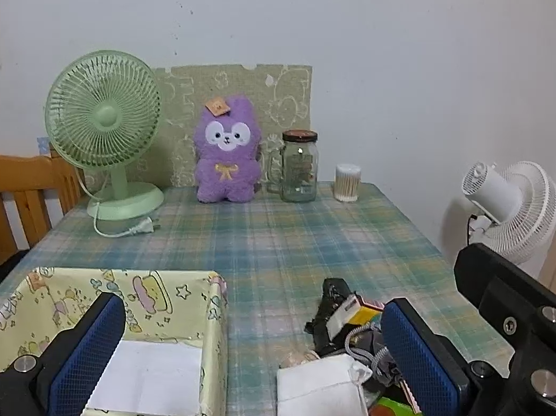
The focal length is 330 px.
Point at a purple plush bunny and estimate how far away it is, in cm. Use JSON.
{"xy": [228, 170], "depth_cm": 65.5}
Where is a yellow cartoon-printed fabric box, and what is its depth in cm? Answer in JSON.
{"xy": [169, 306], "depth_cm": 29.1}
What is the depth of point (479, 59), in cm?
67.3
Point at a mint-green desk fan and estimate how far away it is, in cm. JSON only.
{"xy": [104, 103], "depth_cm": 49.1}
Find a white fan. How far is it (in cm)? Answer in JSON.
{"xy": [517, 198], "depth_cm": 61.2}
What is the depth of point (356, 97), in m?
0.713
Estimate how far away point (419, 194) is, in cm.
81.7
